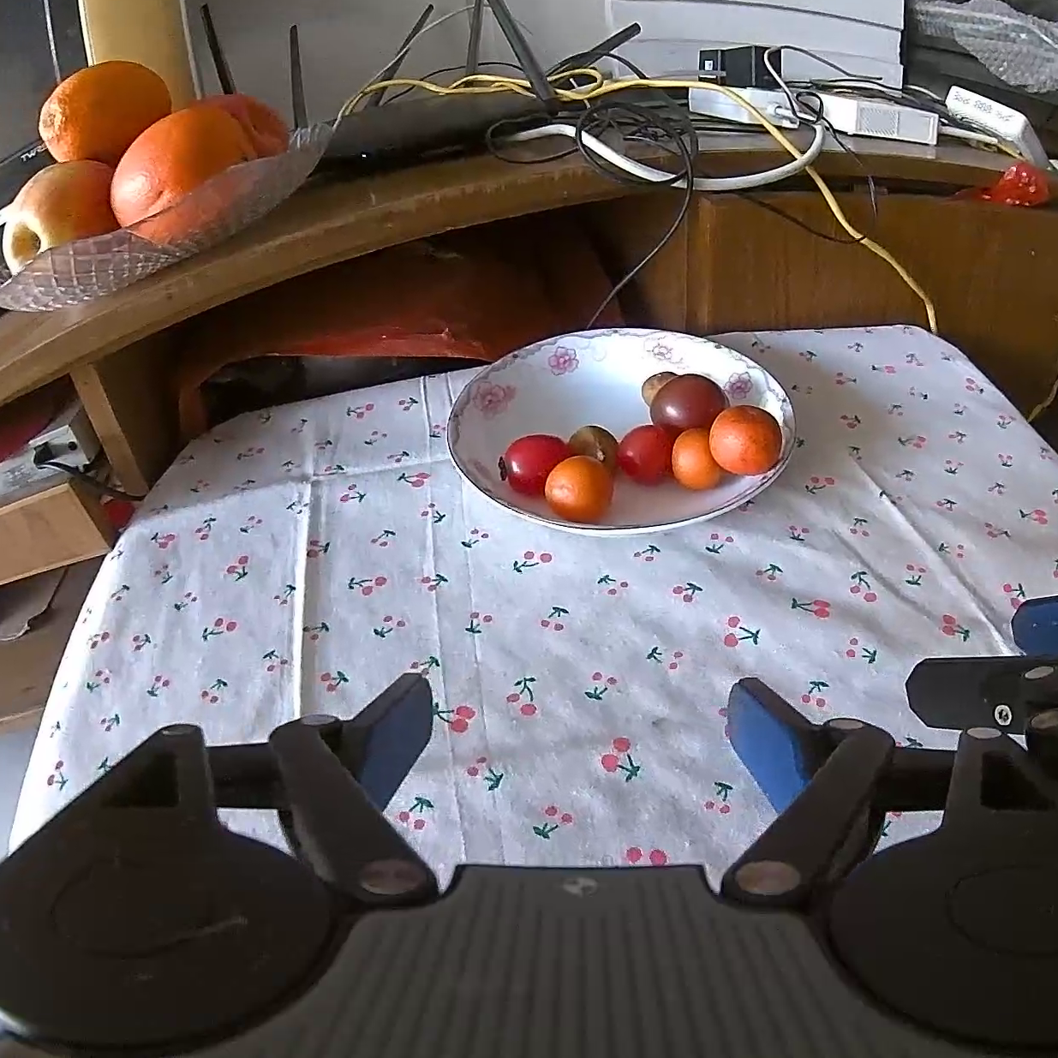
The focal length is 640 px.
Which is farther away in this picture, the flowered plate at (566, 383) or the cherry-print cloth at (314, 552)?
The flowered plate
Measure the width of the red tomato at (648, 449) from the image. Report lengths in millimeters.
26 mm
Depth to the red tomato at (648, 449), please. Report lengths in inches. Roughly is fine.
12 in
